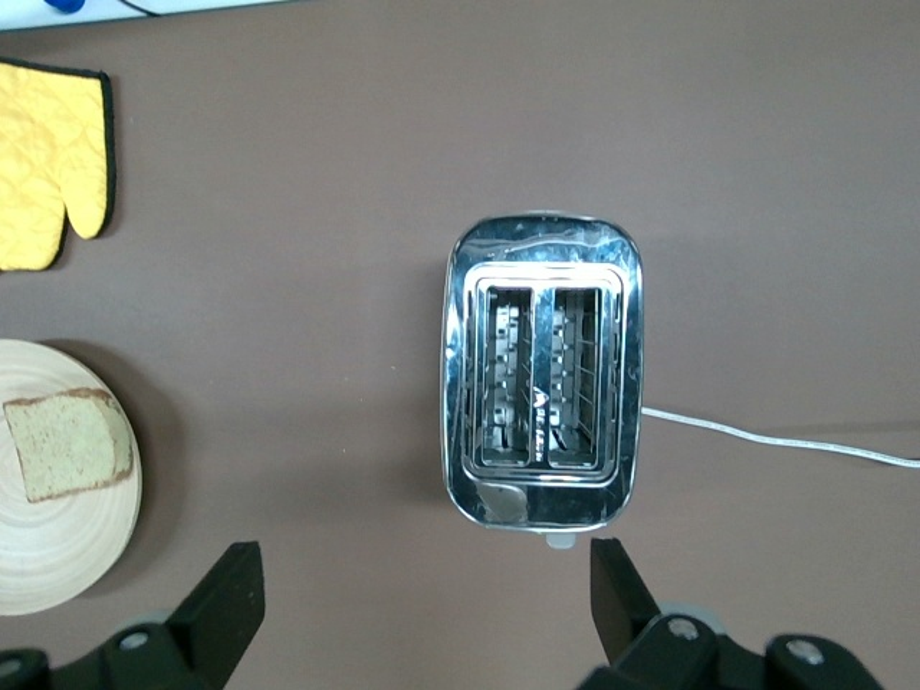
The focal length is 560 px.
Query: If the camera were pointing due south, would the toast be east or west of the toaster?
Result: East.
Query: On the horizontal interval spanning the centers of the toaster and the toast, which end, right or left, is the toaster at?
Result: Right.
